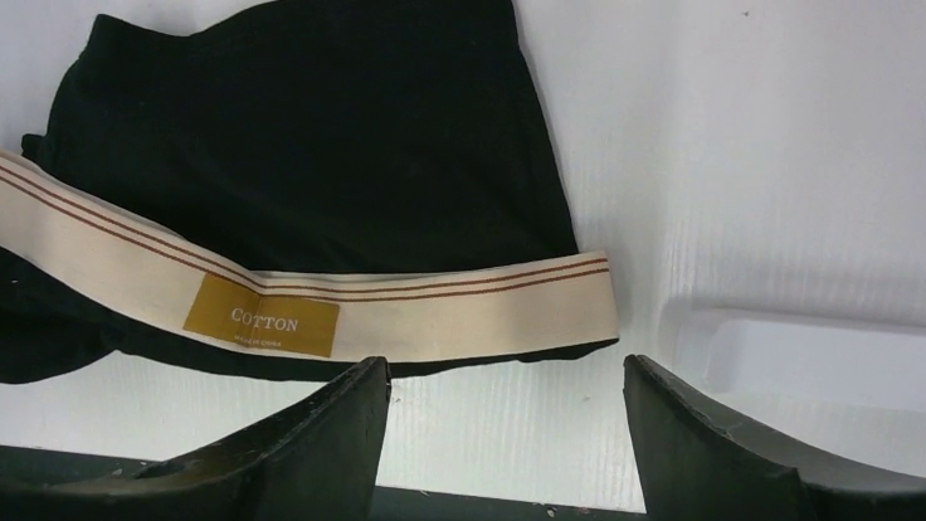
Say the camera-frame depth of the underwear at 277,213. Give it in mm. 231 millimetres
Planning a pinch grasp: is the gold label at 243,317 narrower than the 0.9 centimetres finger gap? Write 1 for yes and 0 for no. 0
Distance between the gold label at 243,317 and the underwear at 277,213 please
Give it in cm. 4.7 centimetres
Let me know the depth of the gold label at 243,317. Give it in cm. 21.8 centimetres
